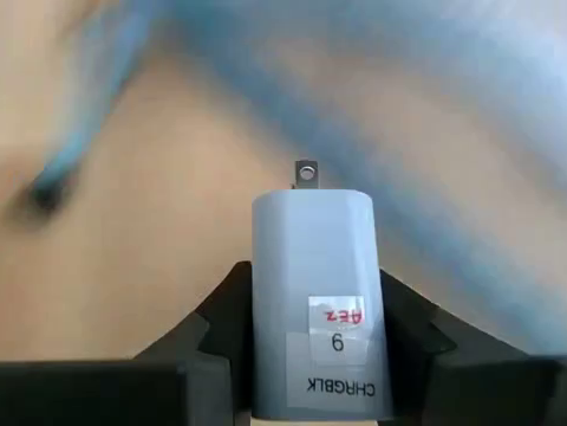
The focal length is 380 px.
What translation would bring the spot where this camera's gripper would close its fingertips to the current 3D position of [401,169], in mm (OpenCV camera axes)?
(29, -32, 9)

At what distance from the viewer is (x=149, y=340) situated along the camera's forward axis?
0.361 ft

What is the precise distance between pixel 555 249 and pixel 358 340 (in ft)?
0.265

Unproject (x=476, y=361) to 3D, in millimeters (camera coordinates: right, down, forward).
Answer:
(28, 22, 57)

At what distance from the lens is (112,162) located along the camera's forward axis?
0.392 ft

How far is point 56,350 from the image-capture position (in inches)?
4.32

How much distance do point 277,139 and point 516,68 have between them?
80 mm

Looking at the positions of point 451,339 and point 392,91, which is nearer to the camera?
point 451,339

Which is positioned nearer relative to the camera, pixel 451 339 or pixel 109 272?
pixel 451 339

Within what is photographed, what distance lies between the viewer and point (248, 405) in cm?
6.6

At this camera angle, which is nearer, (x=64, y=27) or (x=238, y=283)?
(x=238, y=283)

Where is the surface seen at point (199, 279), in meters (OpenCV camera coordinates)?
(-0.025, 0.020, 0.113)

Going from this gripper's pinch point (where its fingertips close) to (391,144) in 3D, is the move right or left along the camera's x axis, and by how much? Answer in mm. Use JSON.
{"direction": "right", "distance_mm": 26}

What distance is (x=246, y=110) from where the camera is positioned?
12.2cm

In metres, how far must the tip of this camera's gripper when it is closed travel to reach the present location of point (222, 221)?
0.031

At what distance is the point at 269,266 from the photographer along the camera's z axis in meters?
0.078

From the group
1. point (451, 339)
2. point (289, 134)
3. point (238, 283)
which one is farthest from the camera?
point (289, 134)

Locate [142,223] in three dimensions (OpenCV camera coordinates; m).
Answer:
(-0.043, 0.003, 0.116)

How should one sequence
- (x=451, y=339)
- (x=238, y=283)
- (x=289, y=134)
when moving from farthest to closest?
(x=289, y=134) > (x=238, y=283) > (x=451, y=339)

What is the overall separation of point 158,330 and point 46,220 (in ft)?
0.163

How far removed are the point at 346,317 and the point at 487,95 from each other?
93mm

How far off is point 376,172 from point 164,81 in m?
0.074

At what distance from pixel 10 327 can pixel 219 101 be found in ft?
0.308

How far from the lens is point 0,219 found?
117 mm

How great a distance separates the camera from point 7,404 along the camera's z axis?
0.034 m

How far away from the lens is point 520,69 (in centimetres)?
12.3
